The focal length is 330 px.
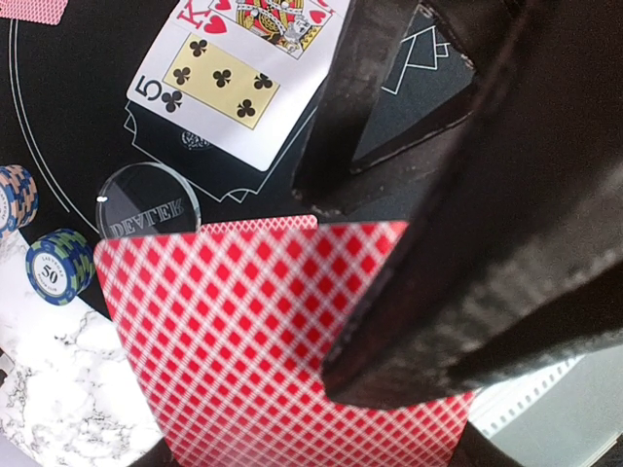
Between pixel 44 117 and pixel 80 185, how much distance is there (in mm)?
50

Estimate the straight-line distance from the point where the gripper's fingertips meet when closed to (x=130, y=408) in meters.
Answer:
0.20

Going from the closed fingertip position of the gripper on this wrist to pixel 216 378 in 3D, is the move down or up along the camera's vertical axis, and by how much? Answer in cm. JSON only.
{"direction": "up", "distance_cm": 3.0}

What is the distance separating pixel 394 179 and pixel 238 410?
0.217 feet

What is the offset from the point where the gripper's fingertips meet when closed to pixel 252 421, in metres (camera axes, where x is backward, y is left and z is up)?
(0.041, 0.013, 0.021)

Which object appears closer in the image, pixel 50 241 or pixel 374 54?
pixel 374 54

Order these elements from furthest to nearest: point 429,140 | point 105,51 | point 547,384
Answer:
point 547,384
point 105,51
point 429,140

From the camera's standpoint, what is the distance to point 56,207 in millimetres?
155

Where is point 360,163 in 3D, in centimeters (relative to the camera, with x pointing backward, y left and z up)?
(-8.3, -1.1, 2.0)

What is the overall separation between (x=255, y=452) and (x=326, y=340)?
0.102 ft

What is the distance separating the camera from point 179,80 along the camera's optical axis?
143mm

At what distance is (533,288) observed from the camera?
0.02 m

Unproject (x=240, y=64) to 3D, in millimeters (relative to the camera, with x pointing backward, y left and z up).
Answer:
(-145, 38, 87)

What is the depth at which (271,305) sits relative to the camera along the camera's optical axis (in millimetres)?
47

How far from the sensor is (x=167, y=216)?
0.16 meters

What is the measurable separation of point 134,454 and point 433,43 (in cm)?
39.3

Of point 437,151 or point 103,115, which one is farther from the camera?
point 103,115

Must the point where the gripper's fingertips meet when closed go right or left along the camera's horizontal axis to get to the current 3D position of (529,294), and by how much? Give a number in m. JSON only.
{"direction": "right", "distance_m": 0.016}

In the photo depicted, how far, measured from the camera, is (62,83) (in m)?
0.13

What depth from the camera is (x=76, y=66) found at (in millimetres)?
132

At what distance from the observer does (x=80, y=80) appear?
135 mm

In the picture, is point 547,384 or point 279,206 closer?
point 279,206

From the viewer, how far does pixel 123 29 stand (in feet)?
0.42

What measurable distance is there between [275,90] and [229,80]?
0.080 ft

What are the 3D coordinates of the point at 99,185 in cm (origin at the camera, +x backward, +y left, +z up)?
(-15.5, 12.2, 3.1)

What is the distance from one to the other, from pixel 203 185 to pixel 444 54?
0.484ft

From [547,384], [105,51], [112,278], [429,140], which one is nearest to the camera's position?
[112,278]
